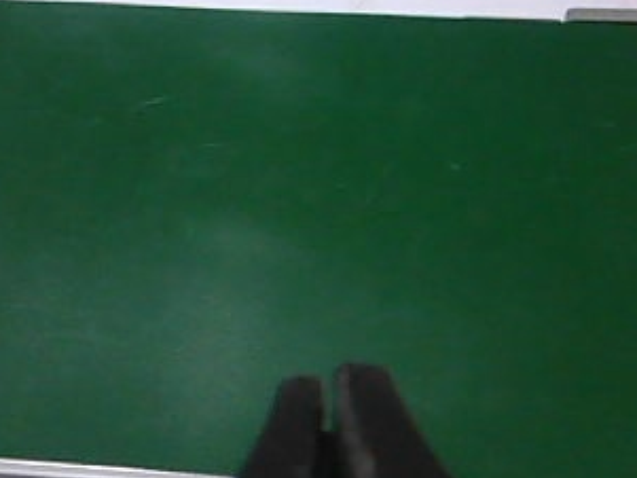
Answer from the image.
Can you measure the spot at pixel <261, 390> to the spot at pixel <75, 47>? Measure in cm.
My estimate is 13.1 centimeters.
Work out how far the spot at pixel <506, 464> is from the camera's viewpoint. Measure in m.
Depth: 0.278 meters.
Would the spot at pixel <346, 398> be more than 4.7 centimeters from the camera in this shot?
Yes.
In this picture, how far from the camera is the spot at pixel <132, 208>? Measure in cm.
It's roughly 31.6 centimeters from the lens.
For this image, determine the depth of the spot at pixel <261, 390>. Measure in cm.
The camera is 29.2 centimeters from the spot at pixel <261, 390>.
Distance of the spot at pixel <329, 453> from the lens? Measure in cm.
9.7 centimeters or so.
